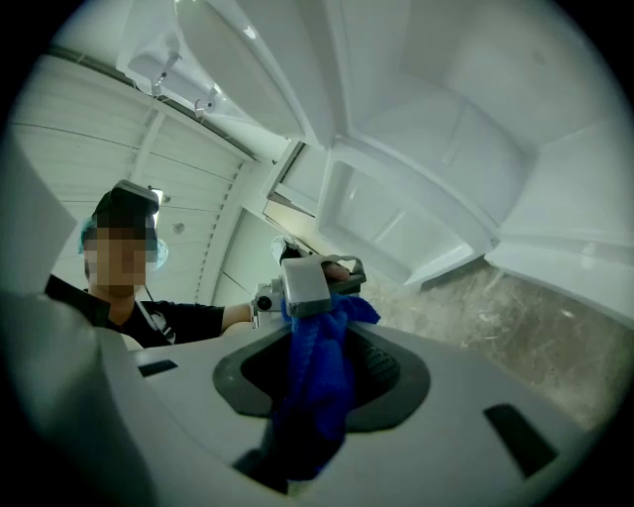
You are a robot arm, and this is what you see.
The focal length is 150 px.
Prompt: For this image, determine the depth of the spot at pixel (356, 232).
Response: The camera is 418 mm from the spot at pixel (356, 232).

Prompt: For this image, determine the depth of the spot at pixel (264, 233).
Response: The camera is 3152 mm from the spot at pixel (264, 233).

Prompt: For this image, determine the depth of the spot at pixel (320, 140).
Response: The camera is 194 mm from the spot at pixel (320, 140).

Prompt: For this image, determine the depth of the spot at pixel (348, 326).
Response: The camera is 91 mm from the spot at pixel (348, 326).

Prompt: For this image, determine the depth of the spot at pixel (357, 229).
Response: The camera is 407 mm from the spot at pixel (357, 229).

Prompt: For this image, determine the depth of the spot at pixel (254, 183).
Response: The camera is 2889 mm from the spot at pixel (254, 183).

